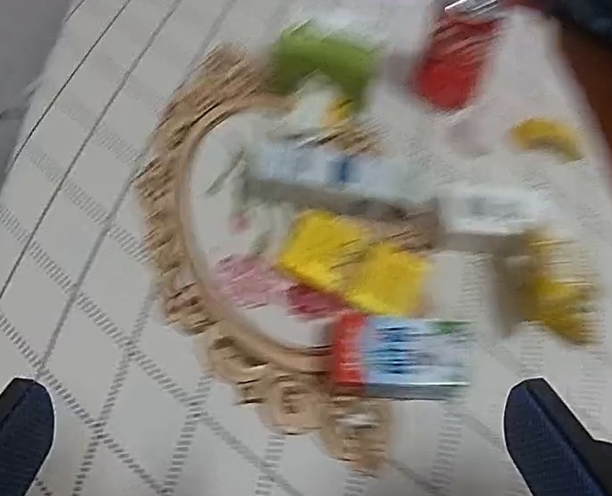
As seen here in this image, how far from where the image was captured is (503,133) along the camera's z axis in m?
0.500

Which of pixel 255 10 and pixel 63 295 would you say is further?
pixel 255 10

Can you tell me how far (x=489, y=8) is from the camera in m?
0.424

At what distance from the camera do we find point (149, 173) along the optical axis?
17.34 inches

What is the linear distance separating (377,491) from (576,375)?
0.586 ft

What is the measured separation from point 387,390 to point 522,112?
33.4 cm

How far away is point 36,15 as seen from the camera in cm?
86.6

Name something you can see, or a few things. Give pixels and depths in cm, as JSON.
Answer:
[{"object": "yellow box", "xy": [344, 262], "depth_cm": 40.3}, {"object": "green box", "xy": [326, 63], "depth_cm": 44.6}, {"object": "banana peel", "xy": [547, 139], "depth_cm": 49.5}, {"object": "blue-white carton", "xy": [406, 358], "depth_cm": 34.9}, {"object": "red can", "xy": [455, 59], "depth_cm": 44.5}, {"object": "white checked cloth", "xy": [111, 314], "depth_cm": 37.7}]

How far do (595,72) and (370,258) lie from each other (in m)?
1.212

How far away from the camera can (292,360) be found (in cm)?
37.3

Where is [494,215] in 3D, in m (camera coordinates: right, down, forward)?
(0.147, -0.024, 0.411)

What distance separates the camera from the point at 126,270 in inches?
15.56

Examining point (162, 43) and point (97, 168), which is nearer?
point (97, 168)

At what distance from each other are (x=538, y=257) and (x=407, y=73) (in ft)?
0.806

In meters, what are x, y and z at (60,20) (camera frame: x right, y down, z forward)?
(-0.512, -0.476, 0.996)

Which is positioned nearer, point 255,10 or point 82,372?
point 82,372

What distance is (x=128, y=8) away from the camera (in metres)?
0.555

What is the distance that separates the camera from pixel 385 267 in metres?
0.404
